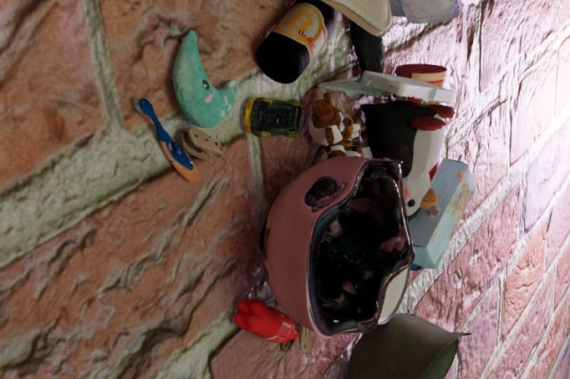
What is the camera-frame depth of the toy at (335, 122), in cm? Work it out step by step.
Edge pixels: (311, 106), (363, 156)
Physical span across the view: about 9.9 cm
Span in pixels = sqrt((363 - 311)^2 + (156 - 106)^2) = 72 px
Focal length: about 770 px
Depth = focal length * physical span / span in pixels = 770 * 9.9 / 72 = 105.9 cm
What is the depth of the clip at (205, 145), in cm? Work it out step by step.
Edge pixels: (182, 130), (220, 155)
Physical span across the view: about 5.0 cm
Span in pixels = sqrt((220 - 182)^2 + (155 - 130)^2) = 45 px
Depth = focal length * physical span / span in pixels = 770 * 5.0 / 45 = 85.6 cm
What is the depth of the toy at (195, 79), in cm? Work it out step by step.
Edge pixels: (175, 56), (226, 118)
Physical span across the view: about 8.6 cm
Span in pixels = sqrt((226 - 175)^2 + (118 - 56)^2) = 80 px
Depth = focal length * physical span / span in pixels = 770 * 8.6 / 80 = 82.8 cm
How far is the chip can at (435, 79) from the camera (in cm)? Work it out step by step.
Edge pixels: (397, 66), (434, 175)
Physical span across the view: about 19.4 cm
Span in pixels = sqrt((434 - 397)^2 + (175 - 66)^2) = 115 px
Depth = focal length * physical span / span in pixels = 770 * 19.4 / 115 = 129.9 cm
